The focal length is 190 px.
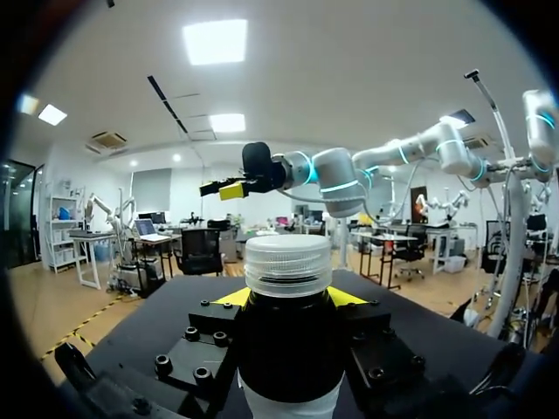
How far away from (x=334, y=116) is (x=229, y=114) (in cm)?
137.9

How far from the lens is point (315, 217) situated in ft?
12.785

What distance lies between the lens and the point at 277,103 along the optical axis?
188.6 cm

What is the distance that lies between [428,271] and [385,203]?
7.333 ft

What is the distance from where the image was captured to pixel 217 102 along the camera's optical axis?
68.42 inches

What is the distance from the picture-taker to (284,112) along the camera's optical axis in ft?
6.847

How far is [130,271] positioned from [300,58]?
2.671 metres

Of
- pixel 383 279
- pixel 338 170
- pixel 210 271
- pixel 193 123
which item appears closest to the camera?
pixel 338 170

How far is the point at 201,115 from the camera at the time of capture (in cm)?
193.4

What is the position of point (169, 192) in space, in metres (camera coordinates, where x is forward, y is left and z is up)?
(3.192, 2.343, 0.458)

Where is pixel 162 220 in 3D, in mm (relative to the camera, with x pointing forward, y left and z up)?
(3051, 2411, -103)

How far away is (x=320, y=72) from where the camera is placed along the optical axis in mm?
1371

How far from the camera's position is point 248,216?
138.59 inches

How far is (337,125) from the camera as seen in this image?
7.852 ft

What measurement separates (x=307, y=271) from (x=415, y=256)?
3.102 m

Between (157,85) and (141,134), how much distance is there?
1193mm

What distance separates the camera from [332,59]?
3.844 ft

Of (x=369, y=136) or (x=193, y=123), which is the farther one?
(x=369, y=136)

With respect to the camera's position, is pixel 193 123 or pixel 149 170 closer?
pixel 193 123

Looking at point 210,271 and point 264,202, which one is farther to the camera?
point 264,202

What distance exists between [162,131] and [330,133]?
8.517 ft

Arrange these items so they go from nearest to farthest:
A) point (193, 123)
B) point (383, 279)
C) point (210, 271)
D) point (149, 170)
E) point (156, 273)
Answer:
1. point (210, 271)
2. point (156, 273)
3. point (193, 123)
4. point (383, 279)
5. point (149, 170)

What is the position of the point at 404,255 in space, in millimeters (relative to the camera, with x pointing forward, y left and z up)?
(2393, -1850, -623)
